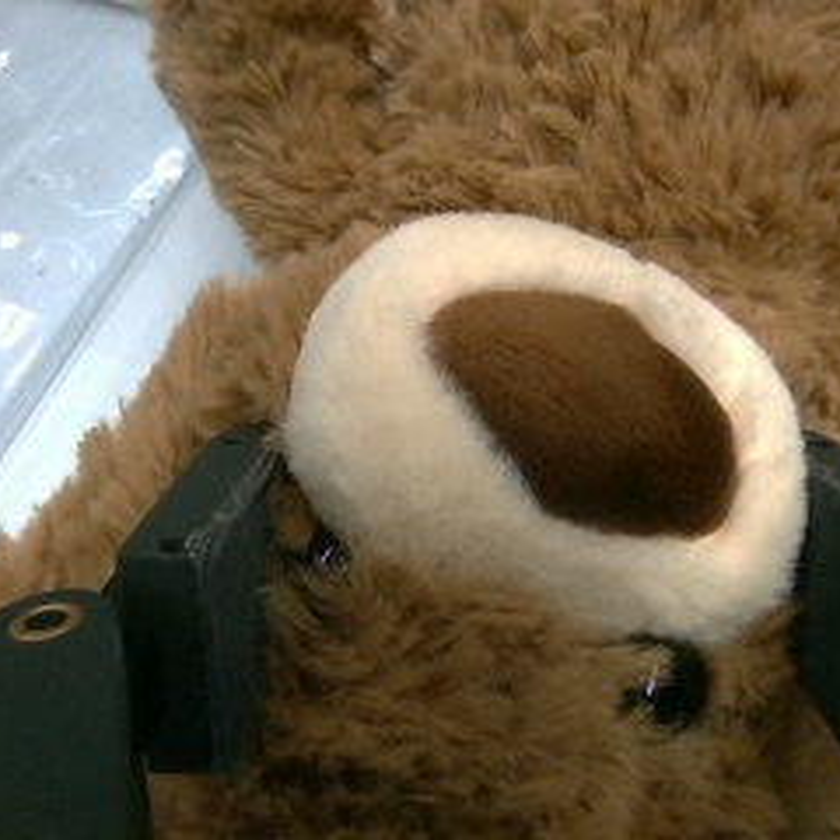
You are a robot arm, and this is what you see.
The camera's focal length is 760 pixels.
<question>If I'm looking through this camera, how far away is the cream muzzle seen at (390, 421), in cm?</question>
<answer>Approx. 8.5 centimetres</answer>
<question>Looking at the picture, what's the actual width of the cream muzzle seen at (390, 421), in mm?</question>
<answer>Approx. 60 millimetres</answer>
